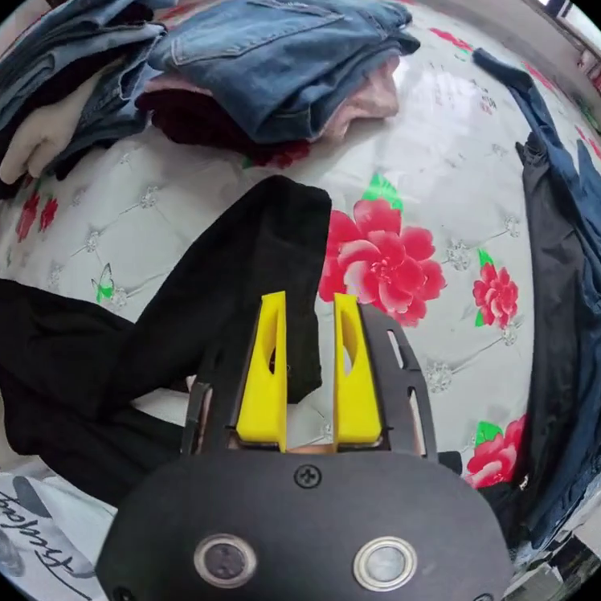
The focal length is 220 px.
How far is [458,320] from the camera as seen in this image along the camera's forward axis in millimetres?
231

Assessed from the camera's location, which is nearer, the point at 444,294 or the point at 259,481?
the point at 259,481

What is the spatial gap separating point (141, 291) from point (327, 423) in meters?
0.279

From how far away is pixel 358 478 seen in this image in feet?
0.140

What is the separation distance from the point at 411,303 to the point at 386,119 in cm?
27.8

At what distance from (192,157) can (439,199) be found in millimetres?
344

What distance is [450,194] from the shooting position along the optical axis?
247 millimetres

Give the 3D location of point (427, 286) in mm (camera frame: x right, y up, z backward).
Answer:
(147, 16, -237)

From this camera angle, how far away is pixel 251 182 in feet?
0.835

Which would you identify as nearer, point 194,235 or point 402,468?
point 402,468

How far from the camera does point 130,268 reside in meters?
0.252

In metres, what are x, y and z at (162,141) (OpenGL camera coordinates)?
(-0.222, 0.257, -0.269)

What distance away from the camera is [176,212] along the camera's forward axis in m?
0.256

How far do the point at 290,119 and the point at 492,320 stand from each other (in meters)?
0.330

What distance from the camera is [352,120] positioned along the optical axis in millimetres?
260

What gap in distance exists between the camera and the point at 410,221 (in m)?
0.245

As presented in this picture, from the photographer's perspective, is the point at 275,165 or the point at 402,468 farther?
the point at 275,165

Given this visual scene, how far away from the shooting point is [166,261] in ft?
0.822

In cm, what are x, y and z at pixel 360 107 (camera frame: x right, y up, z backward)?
(7.7, 24.7, -22.0)

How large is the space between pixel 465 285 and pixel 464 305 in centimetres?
2.5

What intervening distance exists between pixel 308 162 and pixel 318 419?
30.8cm
